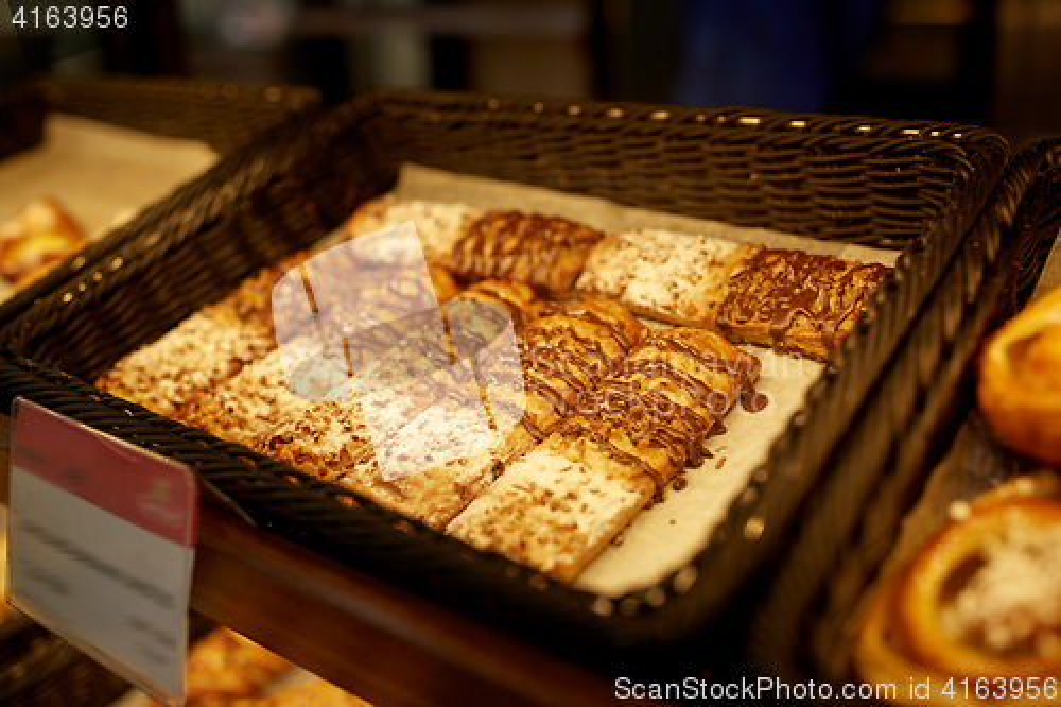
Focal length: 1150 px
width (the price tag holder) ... 7.8 centimetres
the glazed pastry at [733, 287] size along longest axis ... 13.4 centimetres
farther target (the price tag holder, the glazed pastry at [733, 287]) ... the glazed pastry
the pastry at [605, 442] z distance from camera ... 47.9 centimetres
